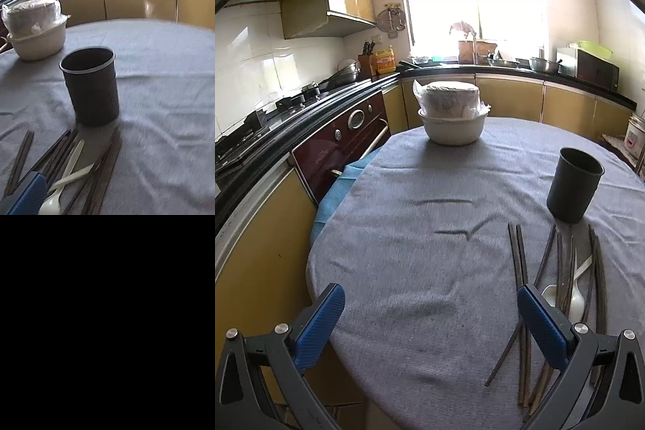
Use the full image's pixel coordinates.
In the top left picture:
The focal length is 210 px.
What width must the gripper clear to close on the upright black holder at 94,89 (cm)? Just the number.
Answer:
7
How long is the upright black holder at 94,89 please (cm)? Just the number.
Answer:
13
